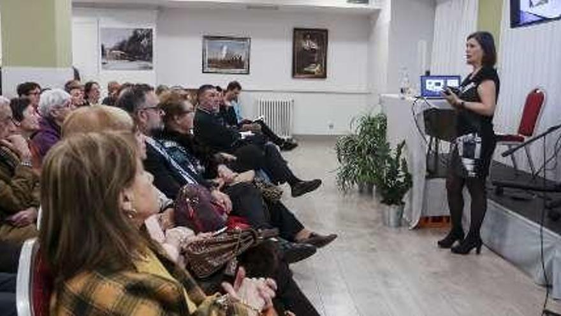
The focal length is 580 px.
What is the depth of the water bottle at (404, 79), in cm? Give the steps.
Edge pixels: (404, 66), (404, 96)
True size ≈ 27.3 cm
Apparent size = 96 − 66 = 30 px
Depth = focal length × true size ÷ apparent size = 580 × 27.3 ÷ 30 = 527.8 cm
